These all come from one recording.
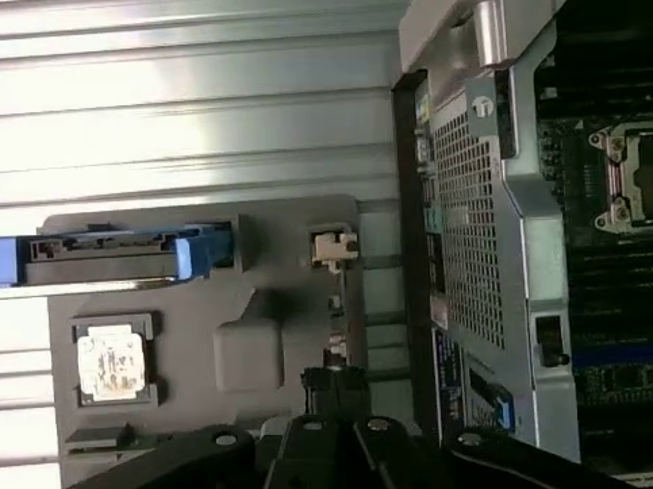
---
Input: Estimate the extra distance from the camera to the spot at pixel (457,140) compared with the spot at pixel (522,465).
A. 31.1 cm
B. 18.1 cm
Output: B
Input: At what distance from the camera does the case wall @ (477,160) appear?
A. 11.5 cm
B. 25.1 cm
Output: B
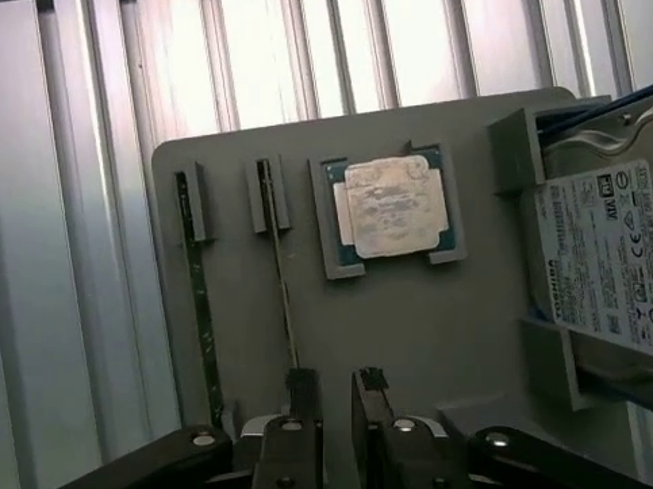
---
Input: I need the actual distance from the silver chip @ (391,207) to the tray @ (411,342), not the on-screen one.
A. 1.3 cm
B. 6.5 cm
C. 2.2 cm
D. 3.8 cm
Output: B
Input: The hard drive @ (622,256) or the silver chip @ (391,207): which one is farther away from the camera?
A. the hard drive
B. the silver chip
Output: B
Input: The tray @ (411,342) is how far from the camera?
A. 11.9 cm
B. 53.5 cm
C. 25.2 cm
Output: C
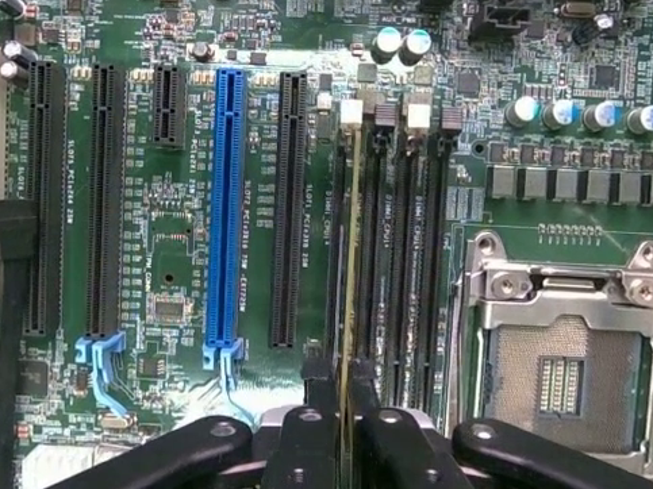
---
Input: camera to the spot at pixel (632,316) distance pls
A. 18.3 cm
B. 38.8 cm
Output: A
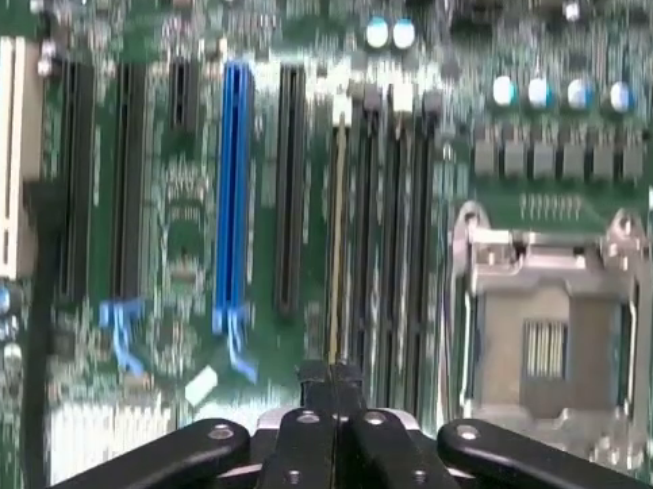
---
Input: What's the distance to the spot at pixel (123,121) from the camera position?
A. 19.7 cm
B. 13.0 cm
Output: A
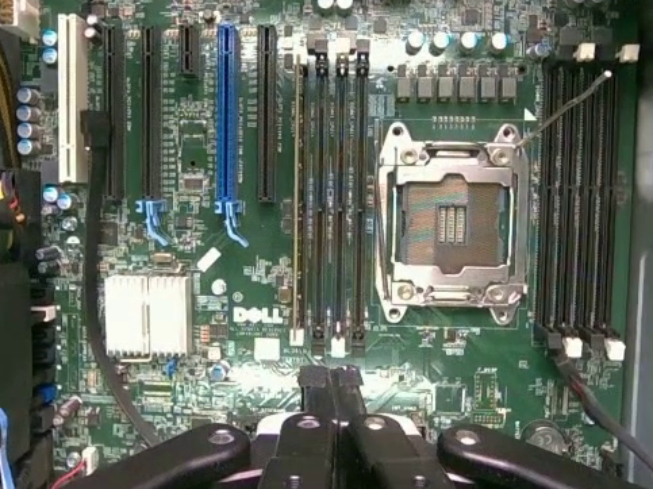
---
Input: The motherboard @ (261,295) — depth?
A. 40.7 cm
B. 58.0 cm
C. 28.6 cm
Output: C
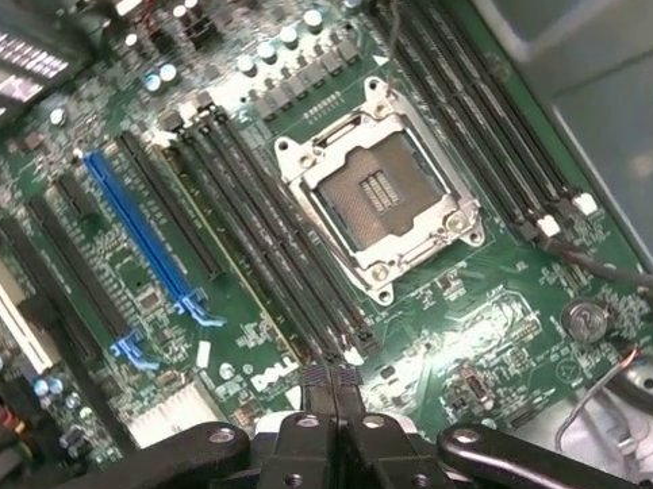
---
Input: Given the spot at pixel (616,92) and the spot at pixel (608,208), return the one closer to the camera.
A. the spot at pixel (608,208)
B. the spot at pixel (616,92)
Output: B
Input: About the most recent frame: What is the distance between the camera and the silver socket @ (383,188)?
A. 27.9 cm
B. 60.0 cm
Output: A
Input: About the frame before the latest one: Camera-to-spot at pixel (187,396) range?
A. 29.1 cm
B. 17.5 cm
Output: A
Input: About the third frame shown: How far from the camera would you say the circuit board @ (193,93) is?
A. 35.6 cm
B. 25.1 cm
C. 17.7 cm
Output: C
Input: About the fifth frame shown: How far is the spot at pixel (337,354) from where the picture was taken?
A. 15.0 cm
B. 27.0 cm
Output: B
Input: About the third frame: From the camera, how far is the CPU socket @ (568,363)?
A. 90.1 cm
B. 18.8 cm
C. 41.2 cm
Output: B
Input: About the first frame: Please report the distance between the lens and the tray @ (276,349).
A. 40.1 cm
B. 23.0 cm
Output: B
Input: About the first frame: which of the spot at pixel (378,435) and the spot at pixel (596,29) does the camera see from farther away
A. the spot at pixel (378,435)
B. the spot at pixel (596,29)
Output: B
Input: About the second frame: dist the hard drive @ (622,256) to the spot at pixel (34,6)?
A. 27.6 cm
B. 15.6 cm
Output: A
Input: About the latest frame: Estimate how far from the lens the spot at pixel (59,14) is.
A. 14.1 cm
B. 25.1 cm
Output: B
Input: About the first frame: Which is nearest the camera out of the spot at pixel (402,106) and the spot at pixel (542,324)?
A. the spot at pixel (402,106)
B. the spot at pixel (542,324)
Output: B
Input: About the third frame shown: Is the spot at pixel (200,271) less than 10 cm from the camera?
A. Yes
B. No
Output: B
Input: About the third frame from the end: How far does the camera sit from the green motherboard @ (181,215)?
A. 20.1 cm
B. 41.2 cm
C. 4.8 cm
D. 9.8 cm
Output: A
